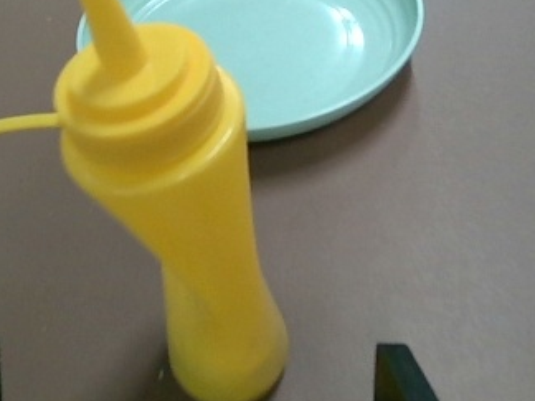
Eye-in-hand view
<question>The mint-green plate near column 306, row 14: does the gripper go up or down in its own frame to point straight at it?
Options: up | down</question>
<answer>up</answer>
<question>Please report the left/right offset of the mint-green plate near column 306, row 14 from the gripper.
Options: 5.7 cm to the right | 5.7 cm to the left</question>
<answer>5.7 cm to the right</answer>
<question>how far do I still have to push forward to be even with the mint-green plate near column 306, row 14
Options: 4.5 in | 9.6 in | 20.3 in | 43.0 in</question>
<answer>9.6 in</answer>
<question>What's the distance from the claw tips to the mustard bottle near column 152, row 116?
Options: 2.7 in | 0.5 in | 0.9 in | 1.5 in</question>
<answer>2.7 in</answer>
